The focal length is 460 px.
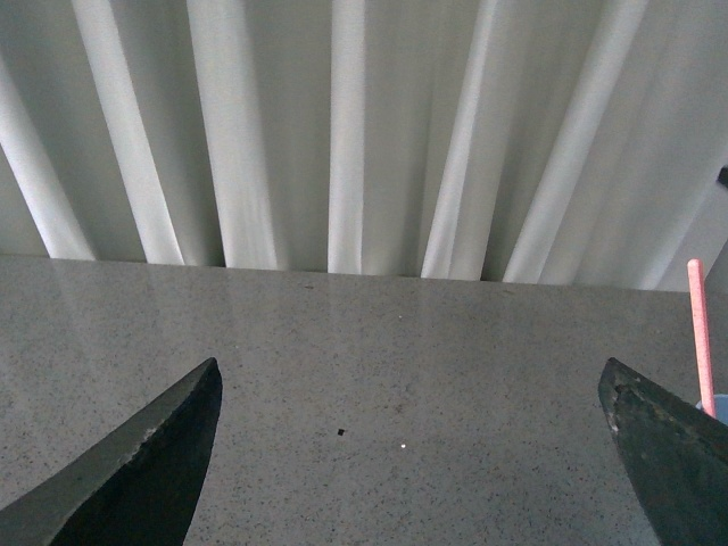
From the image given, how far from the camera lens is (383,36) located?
0.476m

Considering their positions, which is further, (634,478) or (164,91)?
(164,91)

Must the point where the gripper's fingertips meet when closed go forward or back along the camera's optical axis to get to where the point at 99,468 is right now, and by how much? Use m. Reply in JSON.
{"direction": "back", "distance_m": 0.036}

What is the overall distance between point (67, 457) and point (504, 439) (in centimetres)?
38.7

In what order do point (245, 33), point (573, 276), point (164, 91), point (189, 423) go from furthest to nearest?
point (573, 276), point (164, 91), point (245, 33), point (189, 423)

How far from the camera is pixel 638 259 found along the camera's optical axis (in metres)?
0.642

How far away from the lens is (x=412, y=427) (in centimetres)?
42.7

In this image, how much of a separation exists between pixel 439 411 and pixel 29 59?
61.7 cm

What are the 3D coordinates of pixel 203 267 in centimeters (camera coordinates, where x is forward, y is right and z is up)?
(66.0, -23.4, 1.8)

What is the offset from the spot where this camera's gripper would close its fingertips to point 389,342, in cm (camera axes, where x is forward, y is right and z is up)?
(42.9, 2.1, -5.2)

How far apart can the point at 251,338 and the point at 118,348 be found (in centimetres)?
14.8

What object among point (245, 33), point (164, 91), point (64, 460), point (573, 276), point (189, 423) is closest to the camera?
point (189, 423)

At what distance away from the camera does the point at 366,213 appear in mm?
586

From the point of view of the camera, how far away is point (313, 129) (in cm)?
56.8

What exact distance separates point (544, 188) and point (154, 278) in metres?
0.536

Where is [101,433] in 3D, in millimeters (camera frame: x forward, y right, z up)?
(410, -239, -140)

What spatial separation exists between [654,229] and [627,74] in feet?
0.735

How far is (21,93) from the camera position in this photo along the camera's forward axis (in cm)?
54.3

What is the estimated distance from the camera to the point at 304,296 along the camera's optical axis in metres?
0.605

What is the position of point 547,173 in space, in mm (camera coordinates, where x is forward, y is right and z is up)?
(559, 228, 132)

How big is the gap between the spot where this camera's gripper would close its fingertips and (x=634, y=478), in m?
0.049

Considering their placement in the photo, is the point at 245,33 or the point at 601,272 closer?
the point at 245,33

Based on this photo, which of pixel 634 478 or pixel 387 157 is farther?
pixel 387 157

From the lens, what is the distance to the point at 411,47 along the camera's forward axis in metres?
0.502

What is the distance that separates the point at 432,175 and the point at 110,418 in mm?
458

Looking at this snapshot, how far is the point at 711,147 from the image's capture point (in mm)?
529

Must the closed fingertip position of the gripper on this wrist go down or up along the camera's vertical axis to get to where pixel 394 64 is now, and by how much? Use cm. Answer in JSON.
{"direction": "up", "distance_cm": 26.0}
